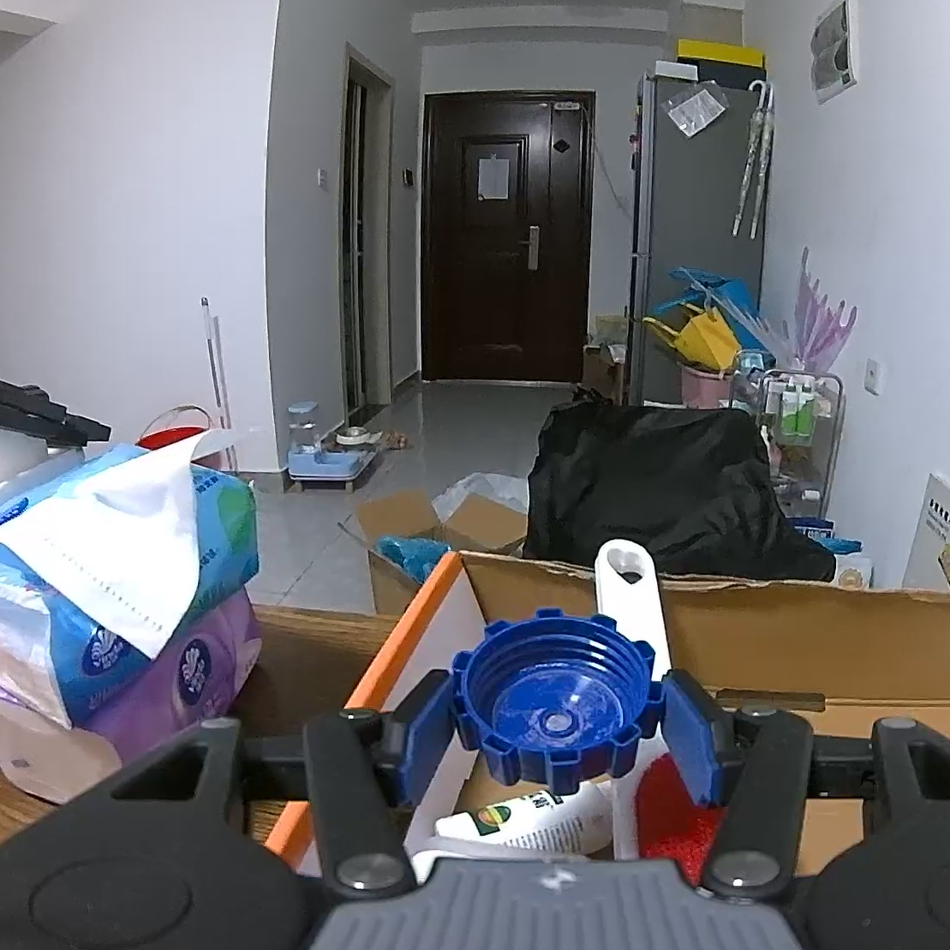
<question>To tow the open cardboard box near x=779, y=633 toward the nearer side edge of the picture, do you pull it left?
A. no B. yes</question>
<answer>A. no</answer>
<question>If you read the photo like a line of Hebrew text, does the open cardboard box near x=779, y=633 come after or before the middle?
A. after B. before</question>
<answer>B. before</answer>
